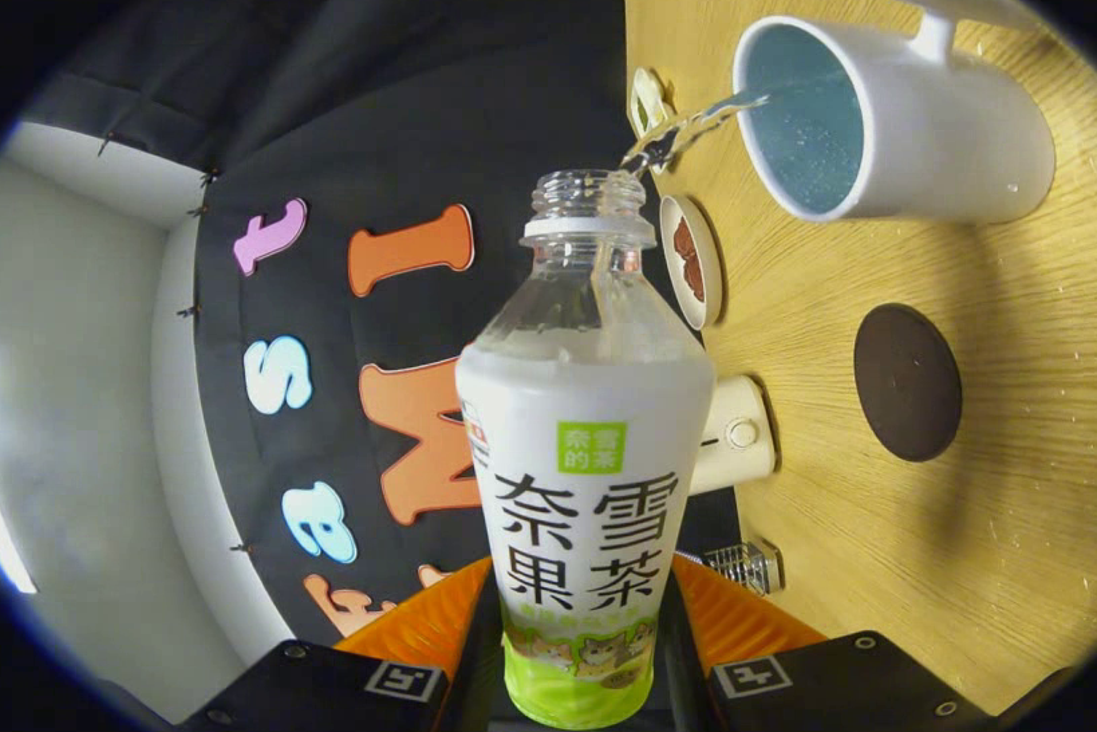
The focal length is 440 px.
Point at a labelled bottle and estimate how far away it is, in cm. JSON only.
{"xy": [584, 370], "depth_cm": 7.7}
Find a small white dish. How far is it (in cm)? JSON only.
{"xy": [697, 225], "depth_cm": 49.2}
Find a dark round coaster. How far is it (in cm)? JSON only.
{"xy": [906, 363], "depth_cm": 19.2}
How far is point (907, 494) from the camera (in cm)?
19.5
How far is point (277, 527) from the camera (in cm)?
87.5
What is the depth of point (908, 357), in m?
0.188
